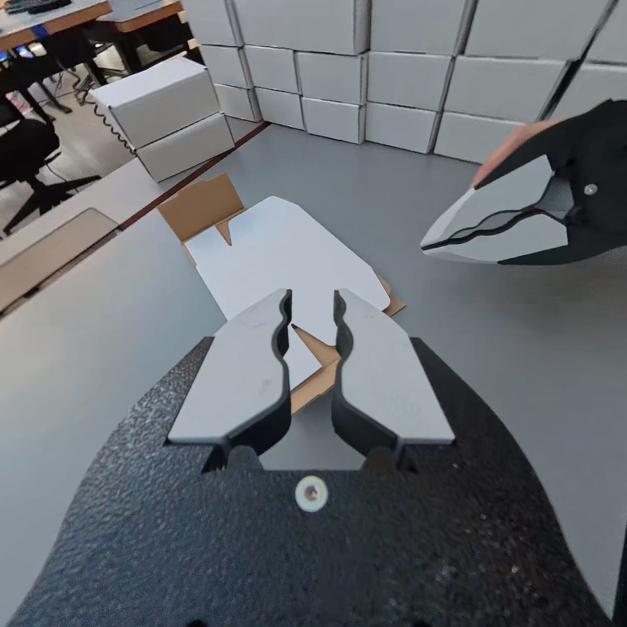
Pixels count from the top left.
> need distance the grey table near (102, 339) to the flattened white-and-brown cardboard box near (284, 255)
8.8 inches
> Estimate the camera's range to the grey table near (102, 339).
11.4 inches
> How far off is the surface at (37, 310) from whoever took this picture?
12.9 inches
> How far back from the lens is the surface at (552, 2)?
9.2 inches
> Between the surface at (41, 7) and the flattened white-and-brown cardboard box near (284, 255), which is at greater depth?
the surface at (41, 7)
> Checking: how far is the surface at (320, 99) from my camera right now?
16.1 inches
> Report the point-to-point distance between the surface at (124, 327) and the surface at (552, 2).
20.4 inches
